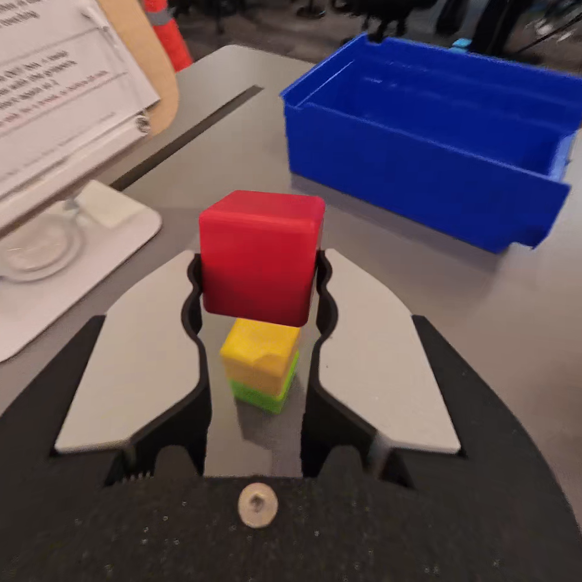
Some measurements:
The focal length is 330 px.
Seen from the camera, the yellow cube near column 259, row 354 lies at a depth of 0.202 metres.
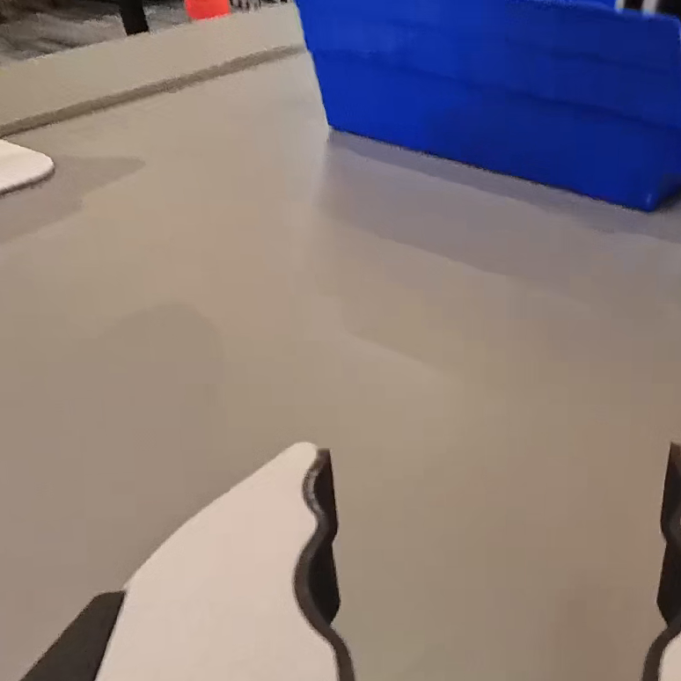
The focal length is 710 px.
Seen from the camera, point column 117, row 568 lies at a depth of 0.238 metres.
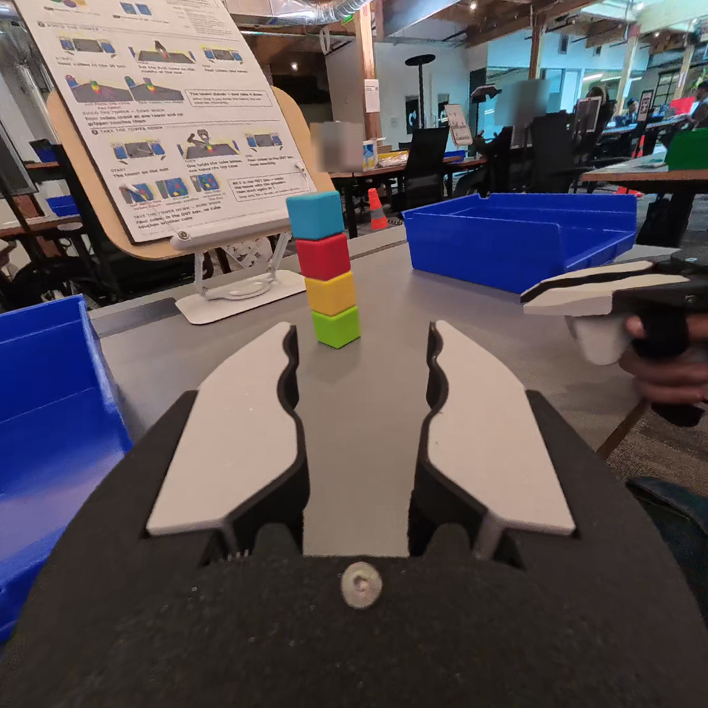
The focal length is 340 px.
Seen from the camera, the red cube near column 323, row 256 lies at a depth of 0.353 metres.
